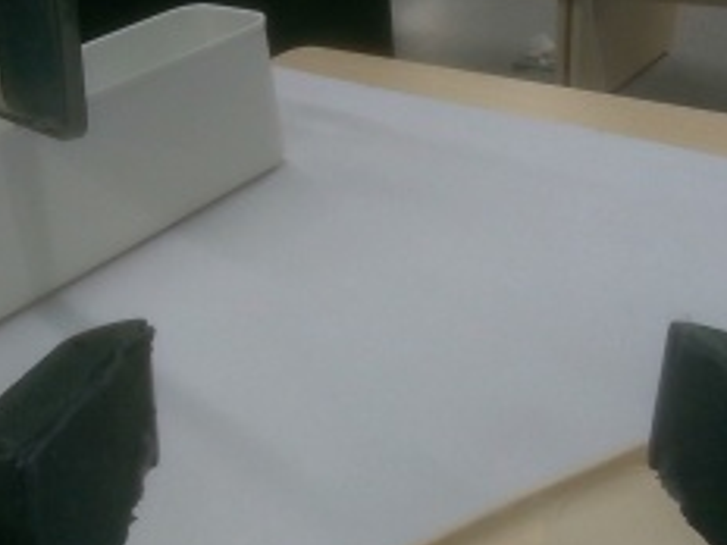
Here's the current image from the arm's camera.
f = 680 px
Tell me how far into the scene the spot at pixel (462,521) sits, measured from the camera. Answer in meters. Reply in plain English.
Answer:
The camera sees the spot at pixel (462,521) at a depth of 0.220 meters.
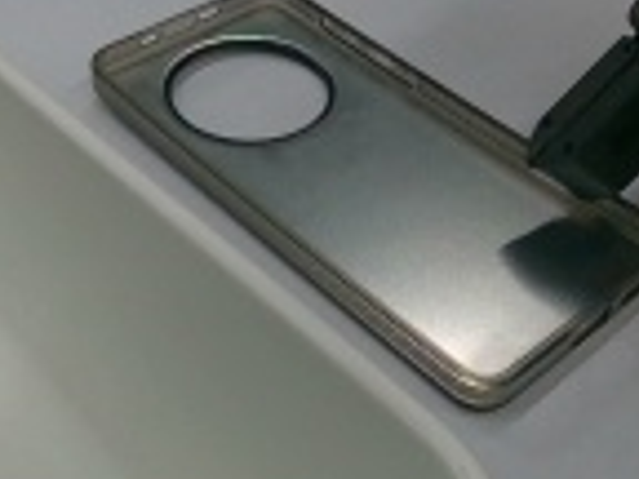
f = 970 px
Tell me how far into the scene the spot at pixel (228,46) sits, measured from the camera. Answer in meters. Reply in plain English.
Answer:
The camera sees the spot at pixel (228,46) at a depth of 0.326 meters.
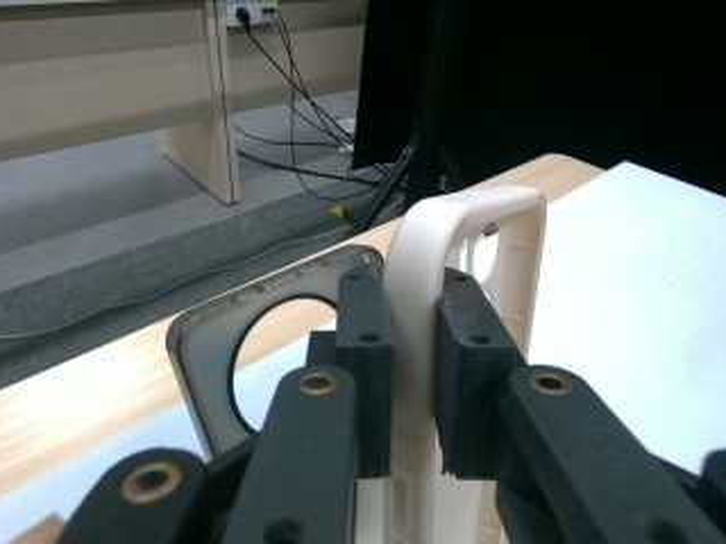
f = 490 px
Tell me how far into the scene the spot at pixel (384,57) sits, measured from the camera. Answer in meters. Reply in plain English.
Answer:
The camera sees the spot at pixel (384,57) at a depth of 1.432 meters.
